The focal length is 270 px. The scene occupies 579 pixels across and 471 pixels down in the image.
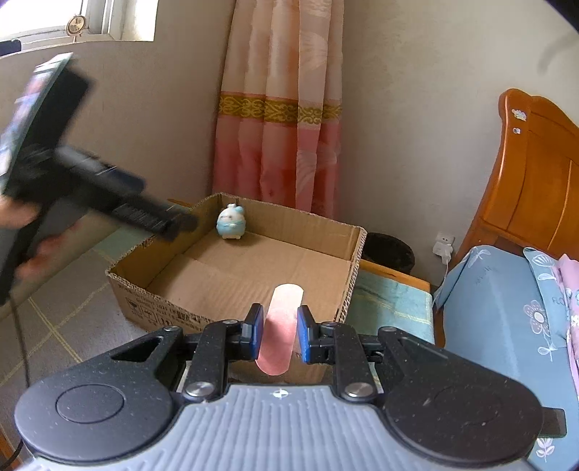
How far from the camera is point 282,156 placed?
0.704 meters

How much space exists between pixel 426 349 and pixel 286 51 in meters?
0.717

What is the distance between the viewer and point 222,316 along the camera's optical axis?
308 mm

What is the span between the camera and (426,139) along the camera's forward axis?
34.24 inches

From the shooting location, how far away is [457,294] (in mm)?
831

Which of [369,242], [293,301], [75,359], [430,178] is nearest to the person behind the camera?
[293,301]

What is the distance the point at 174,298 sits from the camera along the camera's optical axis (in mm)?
320

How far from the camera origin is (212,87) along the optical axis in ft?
2.052

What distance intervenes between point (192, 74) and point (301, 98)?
0.283m

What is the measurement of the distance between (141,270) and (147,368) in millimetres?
292

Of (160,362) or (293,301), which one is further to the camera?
(293,301)

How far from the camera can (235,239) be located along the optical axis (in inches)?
17.48

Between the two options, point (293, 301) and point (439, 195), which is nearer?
point (293, 301)

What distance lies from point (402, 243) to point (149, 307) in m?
1.063

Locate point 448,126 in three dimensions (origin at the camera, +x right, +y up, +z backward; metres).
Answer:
(0.638, 0.464, -0.806)

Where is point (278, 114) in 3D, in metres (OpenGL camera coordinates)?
(-0.009, 0.348, -0.638)

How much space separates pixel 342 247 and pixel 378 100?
76.3 cm

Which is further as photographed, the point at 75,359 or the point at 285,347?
the point at 75,359

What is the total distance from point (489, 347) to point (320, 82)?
2.751ft

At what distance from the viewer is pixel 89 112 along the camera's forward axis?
0.325m

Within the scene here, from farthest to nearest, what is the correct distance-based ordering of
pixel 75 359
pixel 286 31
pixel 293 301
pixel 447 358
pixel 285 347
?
pixel 286 31, pixel 75 359, pixel 293 301, pixel 285 347, pixel 447 358

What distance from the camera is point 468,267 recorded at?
0.808m

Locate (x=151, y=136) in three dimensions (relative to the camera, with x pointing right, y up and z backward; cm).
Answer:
(-28.0, 24.1, -49.6)
